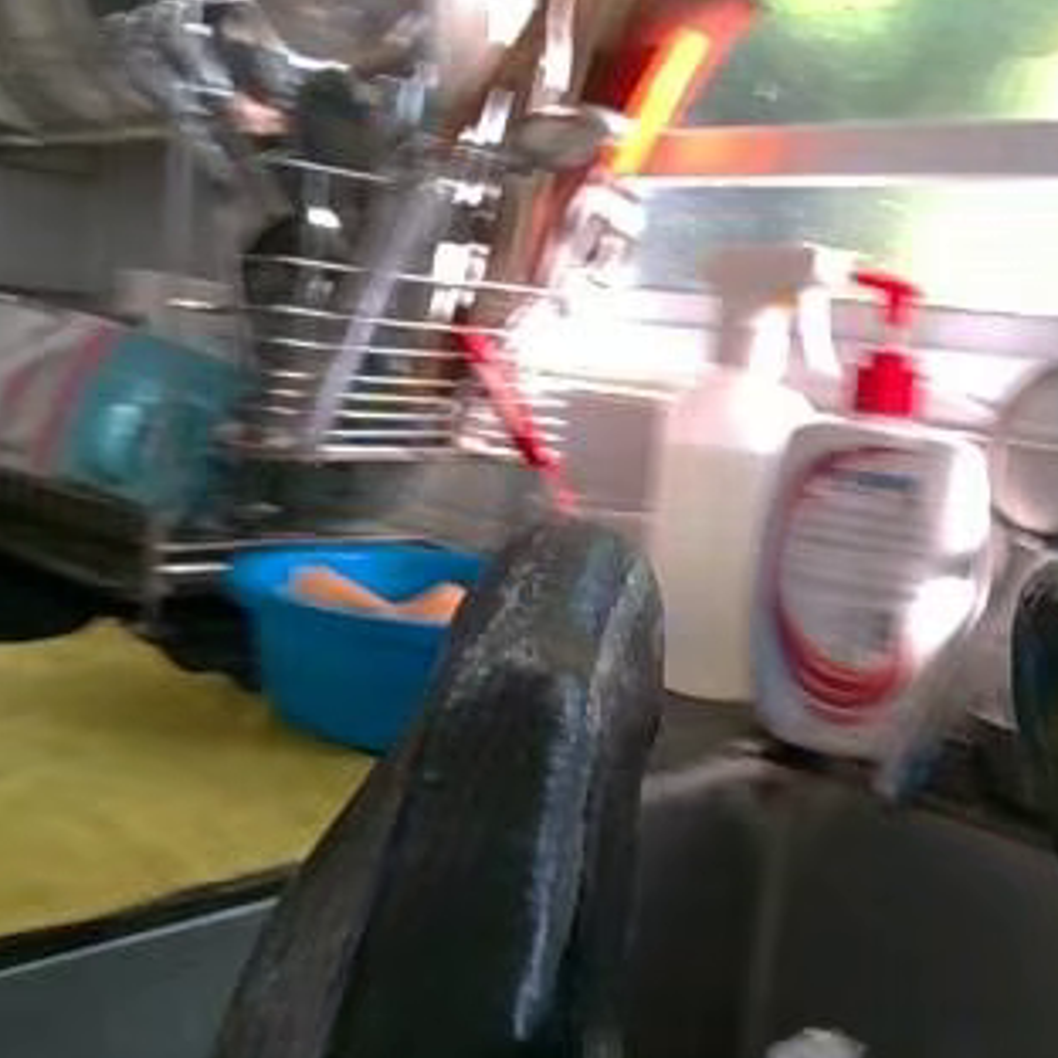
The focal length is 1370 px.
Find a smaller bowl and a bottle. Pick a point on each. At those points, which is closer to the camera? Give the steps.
Smaller bowl: pixel (313, 639), depth ~ 46.8 cm
Bottle: pixel (869, 578), depth ~ 52.4 cm
Comparison: 46.8 < 52.4
Closer: smaller bowl
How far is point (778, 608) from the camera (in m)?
0.55
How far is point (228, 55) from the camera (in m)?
0.57
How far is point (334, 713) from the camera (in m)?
0.47
